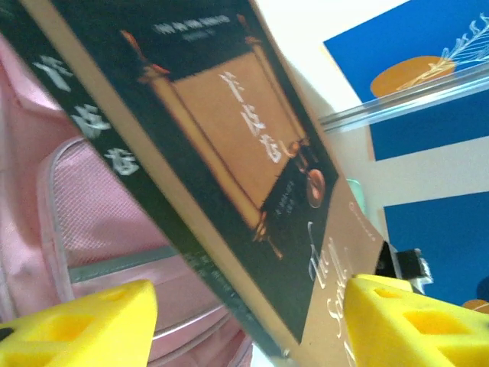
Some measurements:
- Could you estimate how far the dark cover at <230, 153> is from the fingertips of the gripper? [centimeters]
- The gap between the jaw tips and the dark cover at <230, 153> is about 5.2 cm.
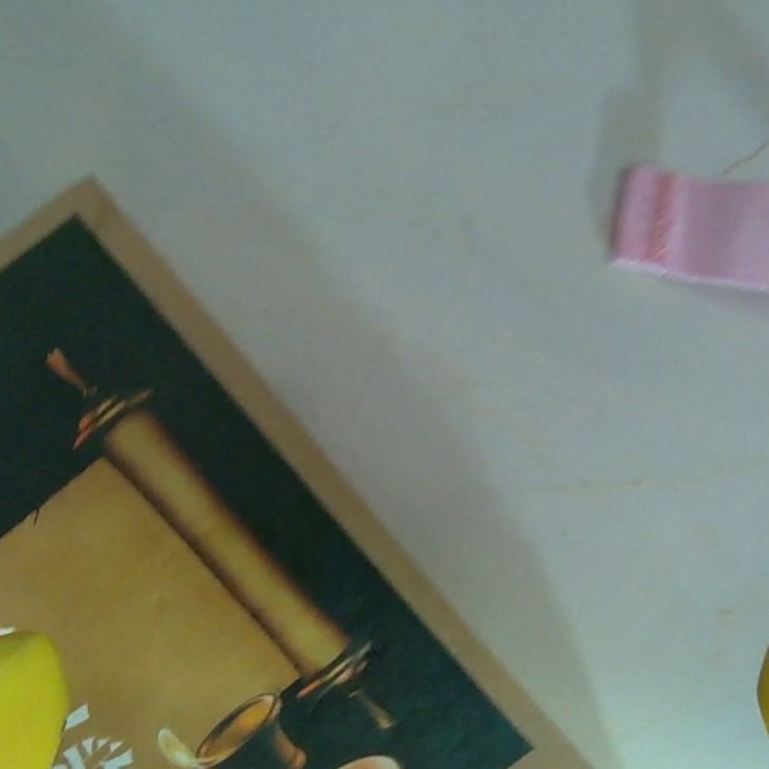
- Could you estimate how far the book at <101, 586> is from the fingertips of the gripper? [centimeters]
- The gap between the jaw tips and the book at <101, 586> is about 6.9 cm.
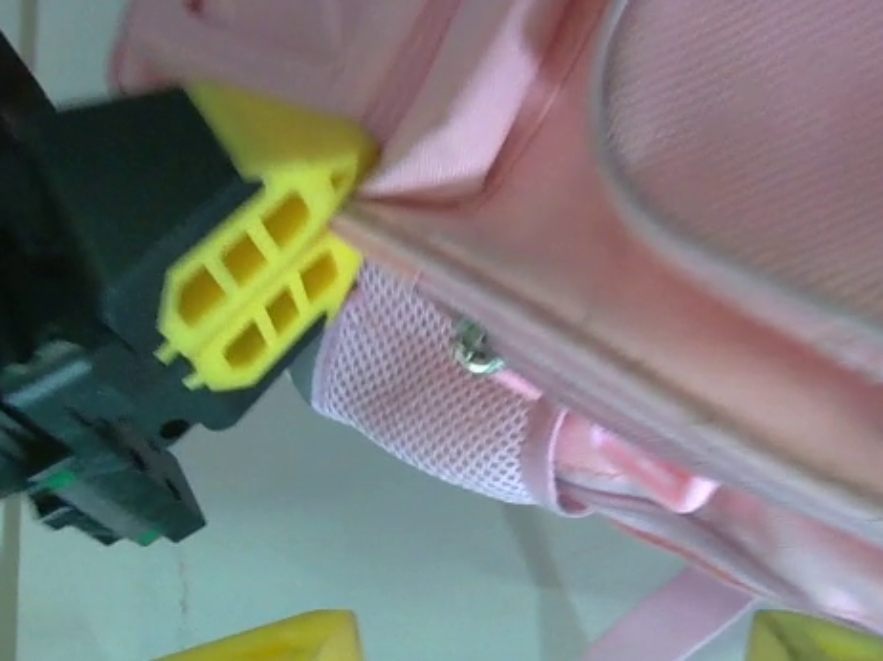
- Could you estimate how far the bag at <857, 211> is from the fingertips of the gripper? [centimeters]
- The gap between the jaw tips and the bag at <857, 211> is about 9.3 cm.
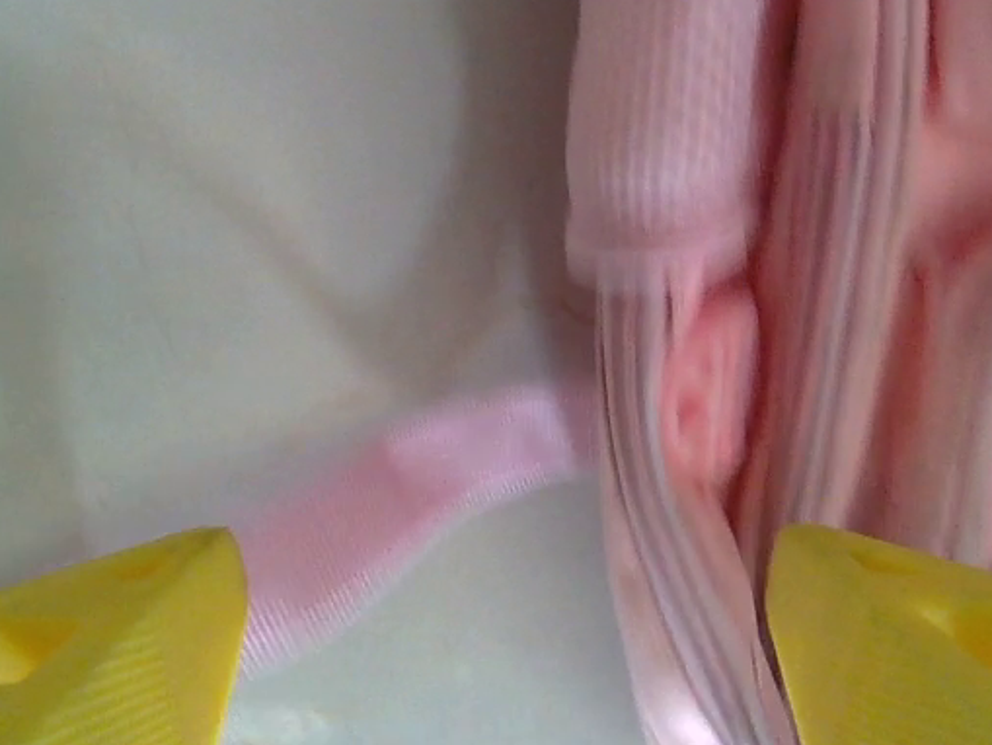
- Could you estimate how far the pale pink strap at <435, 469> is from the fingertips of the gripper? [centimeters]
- The gap between the jaw tips and the pale pink strap at <435, 469> is about 8.3 cm.
